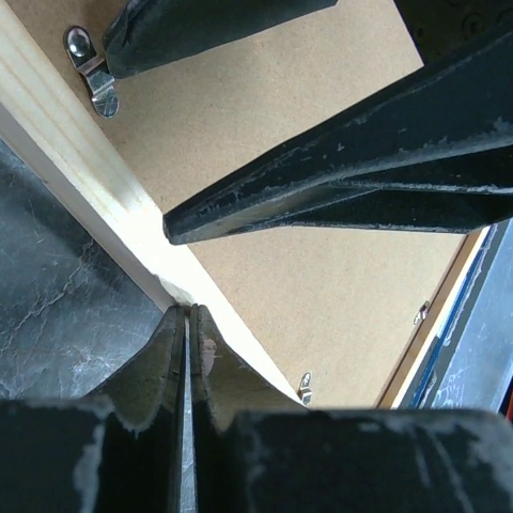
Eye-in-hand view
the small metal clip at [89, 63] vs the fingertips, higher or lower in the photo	Higher.
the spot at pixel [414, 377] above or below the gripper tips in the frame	Below.
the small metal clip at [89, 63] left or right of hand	Left.
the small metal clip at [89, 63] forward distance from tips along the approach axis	29 mm.
